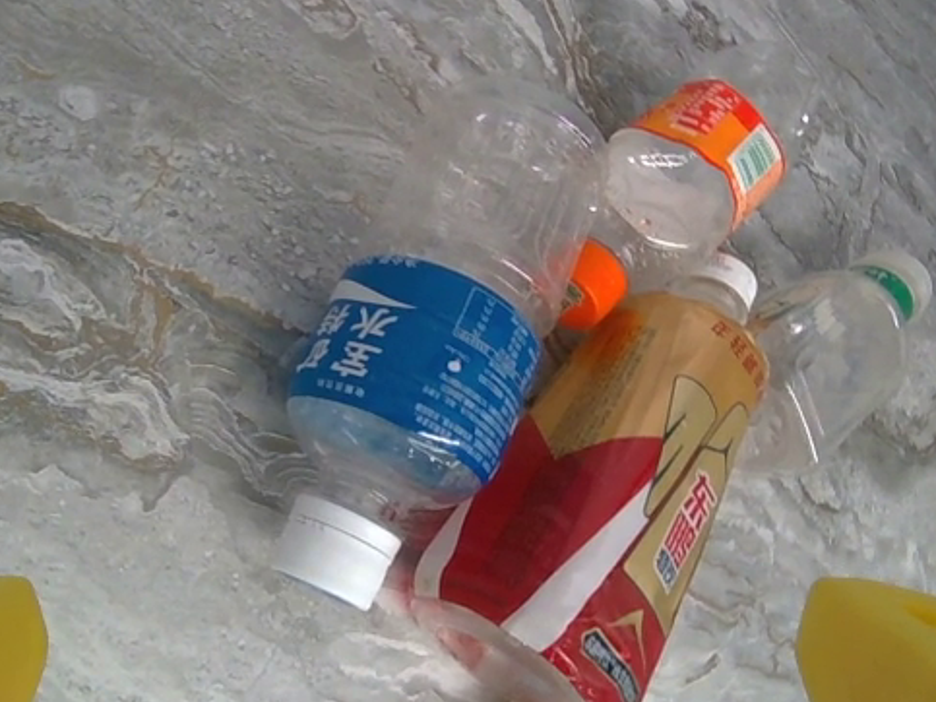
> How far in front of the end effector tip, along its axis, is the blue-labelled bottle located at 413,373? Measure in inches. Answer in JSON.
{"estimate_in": 4.0}
